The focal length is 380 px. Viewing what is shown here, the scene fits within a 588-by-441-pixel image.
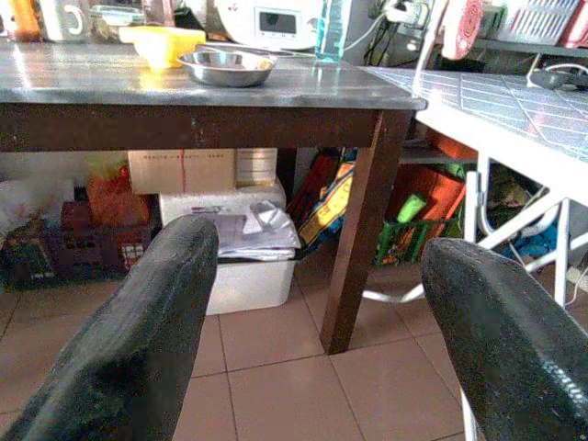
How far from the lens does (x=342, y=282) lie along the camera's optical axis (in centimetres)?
88.6

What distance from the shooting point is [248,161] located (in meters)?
1.162

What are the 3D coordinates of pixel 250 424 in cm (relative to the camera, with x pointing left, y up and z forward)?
(10.9, -48.2, 85.3)

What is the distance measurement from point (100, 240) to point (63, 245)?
3.92 inches

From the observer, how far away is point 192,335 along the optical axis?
0.265 ft

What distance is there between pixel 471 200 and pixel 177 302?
88.8cm

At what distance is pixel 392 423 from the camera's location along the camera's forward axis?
0.887 meters

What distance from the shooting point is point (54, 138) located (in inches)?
20.60

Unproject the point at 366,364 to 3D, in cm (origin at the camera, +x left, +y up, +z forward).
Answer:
(-18.9, -40.4, 101.3)

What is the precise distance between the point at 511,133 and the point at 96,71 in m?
0.629

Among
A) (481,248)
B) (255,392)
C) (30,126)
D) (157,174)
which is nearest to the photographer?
(481,248)

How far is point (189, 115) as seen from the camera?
56.8cm

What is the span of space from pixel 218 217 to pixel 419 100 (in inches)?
25.58

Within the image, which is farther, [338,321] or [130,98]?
[338,321]

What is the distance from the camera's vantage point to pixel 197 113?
0.569 meters

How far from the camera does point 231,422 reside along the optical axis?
855mm

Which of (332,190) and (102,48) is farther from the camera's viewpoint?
(332,190)

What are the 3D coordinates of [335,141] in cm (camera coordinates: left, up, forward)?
(-6.9, 13.7, 66.7)

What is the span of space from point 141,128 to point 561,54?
1.191 metres

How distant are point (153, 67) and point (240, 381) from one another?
747 millimetres

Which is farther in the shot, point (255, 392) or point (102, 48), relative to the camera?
point (255, 392)

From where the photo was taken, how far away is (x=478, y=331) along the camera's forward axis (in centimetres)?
7.5

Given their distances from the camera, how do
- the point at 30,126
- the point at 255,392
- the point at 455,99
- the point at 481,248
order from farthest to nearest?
the point at 255,392 → the point at 455,99 → the point at 30,126 → the point at 481,248
